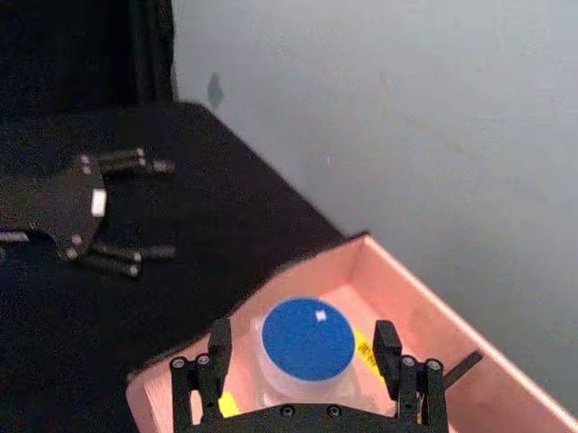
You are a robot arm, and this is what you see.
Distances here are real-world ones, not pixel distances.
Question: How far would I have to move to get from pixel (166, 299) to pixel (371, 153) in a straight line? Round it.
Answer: 27 centimeters

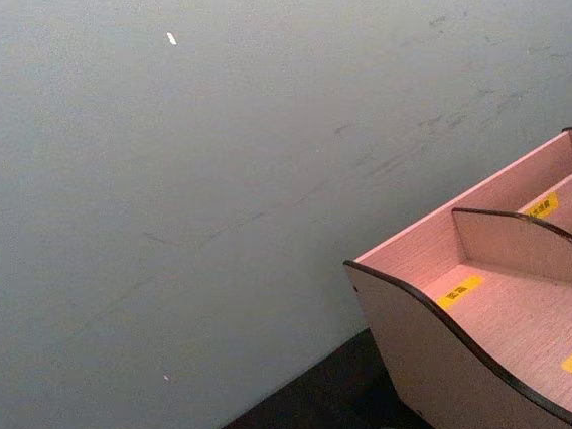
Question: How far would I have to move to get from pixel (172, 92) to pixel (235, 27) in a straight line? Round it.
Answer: 8 centimeters

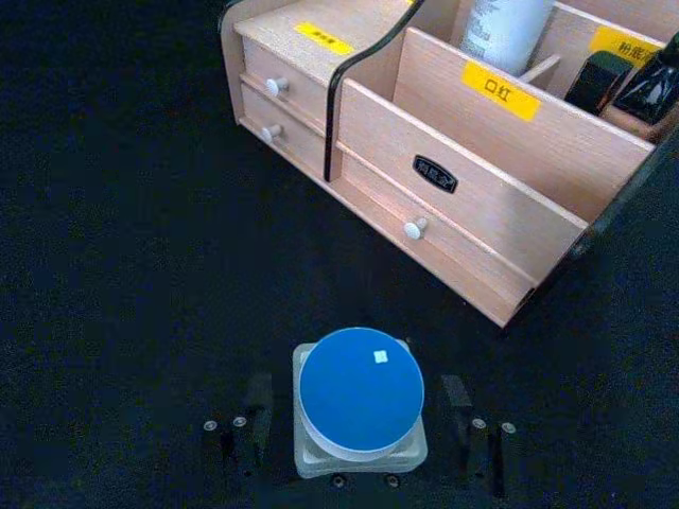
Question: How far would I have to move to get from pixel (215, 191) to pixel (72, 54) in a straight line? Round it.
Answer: 25 centimeters

